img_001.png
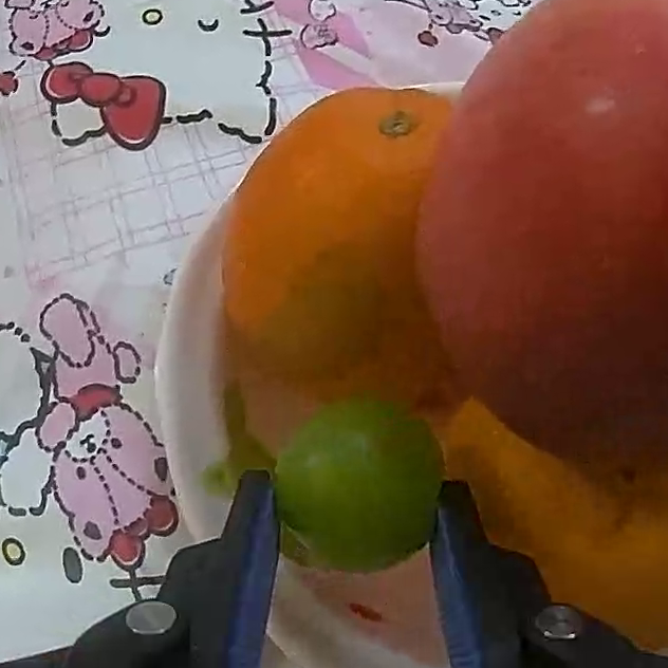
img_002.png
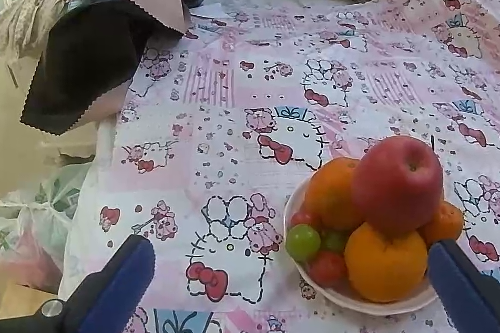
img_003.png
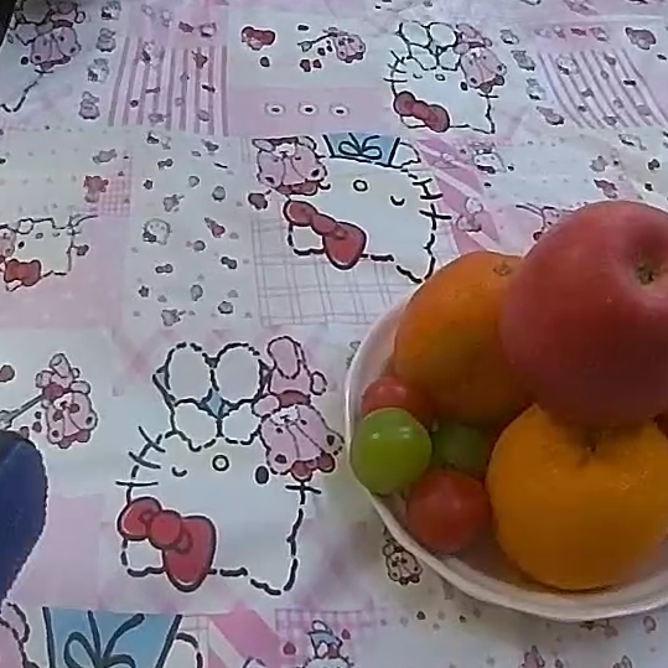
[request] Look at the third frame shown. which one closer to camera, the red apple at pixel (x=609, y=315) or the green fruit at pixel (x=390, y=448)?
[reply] the red apple
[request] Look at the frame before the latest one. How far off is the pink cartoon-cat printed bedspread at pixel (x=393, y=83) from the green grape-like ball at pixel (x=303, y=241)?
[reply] Somewhere around 413 mm.
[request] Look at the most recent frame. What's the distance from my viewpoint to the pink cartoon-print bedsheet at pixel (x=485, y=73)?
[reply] 592 mm or so.
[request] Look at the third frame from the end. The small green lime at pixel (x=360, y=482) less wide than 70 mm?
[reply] yep
